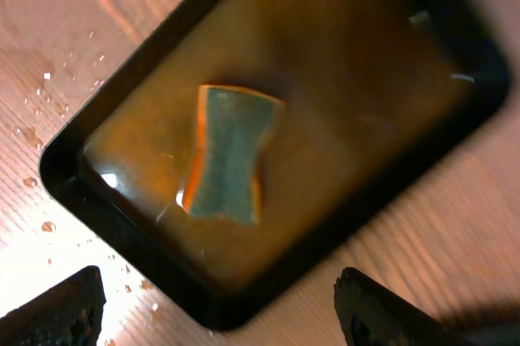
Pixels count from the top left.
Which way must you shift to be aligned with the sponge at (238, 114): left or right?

Right.

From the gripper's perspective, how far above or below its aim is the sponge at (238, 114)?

Up 0.018 m.

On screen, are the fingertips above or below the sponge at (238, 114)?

Below.

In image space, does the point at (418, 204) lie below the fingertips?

No.

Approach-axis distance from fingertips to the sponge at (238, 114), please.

0.126 m.

